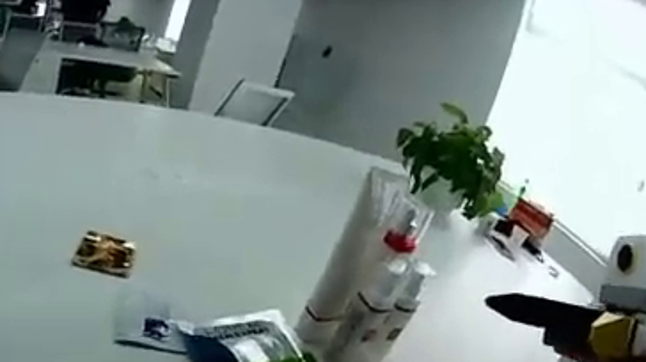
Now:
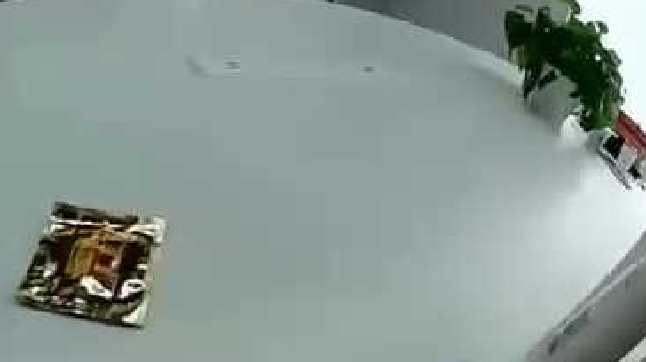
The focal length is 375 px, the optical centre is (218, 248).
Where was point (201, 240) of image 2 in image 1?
[153, 252]
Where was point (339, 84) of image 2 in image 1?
[242, 190]
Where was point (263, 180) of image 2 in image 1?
[185, 234]
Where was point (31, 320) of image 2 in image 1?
[74, 270]
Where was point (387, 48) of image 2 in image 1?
[291, 166]
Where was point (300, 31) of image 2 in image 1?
[227, 153]
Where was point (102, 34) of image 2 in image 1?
[95, 143]
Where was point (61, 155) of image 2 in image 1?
[84, 210]
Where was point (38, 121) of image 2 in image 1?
[67, 192]
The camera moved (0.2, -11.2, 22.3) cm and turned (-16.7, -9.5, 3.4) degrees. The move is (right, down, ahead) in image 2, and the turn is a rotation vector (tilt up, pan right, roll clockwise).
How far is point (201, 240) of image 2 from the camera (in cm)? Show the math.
In image 1: (153, 252)
Lens distortion: small
With the camera's turn undone = (153, 252) rotated by (16.7, 9.5, -3.4) degrees = (212, 143)
Disparity in y = 143 - 240 = -97 px
Pixels from centre = 143 - 248 = -105 px
Depth = (focal length * move down - pixels from centre * move ahead) / disparity = (375 * (-11.2) - (-105) * 22.3) / (-97) = (-4200 - (-2341.5)) / (-97) = -1858.5 / (-97) = 19.2 cm
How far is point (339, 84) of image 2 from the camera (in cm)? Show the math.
In image 1: (242, 190)
Lens distortion: too large to triangulate
Depth ~ 37.4 cm
